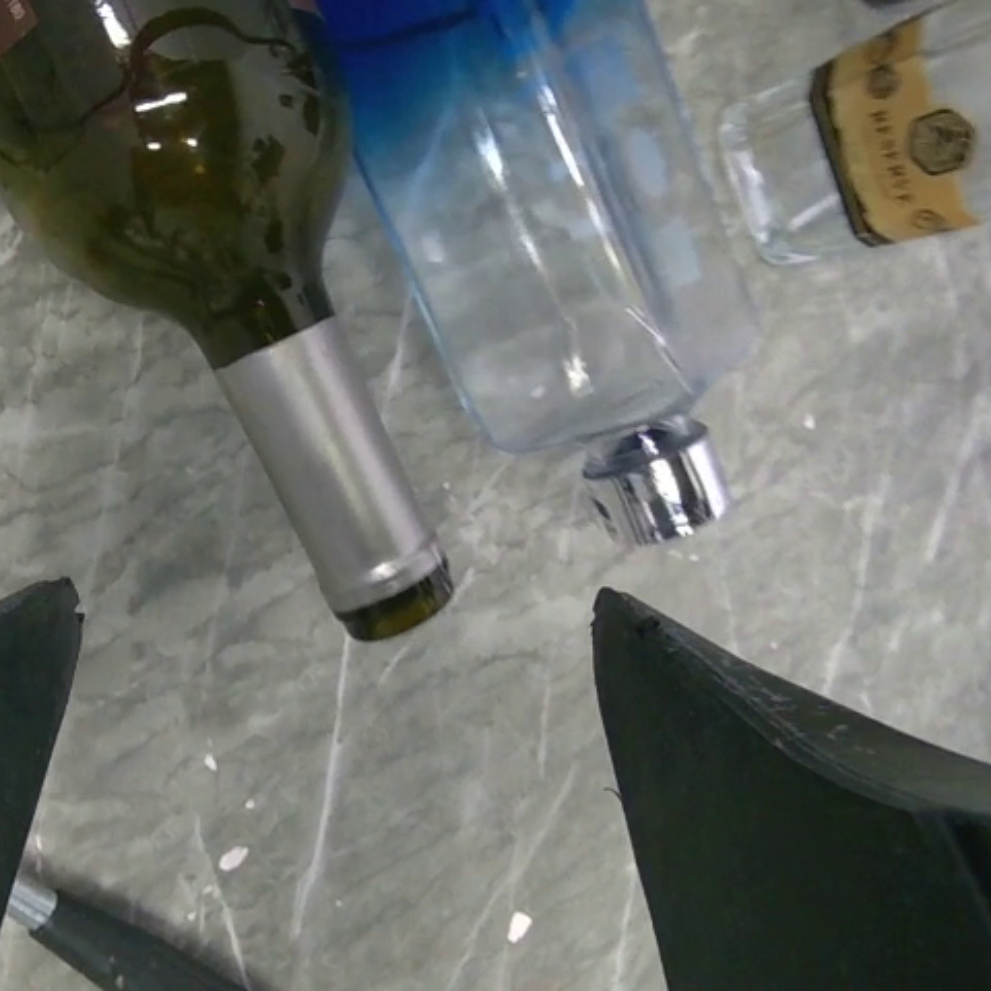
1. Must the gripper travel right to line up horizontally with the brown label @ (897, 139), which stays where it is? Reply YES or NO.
YES
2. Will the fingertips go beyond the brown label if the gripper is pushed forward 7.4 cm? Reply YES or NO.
NO
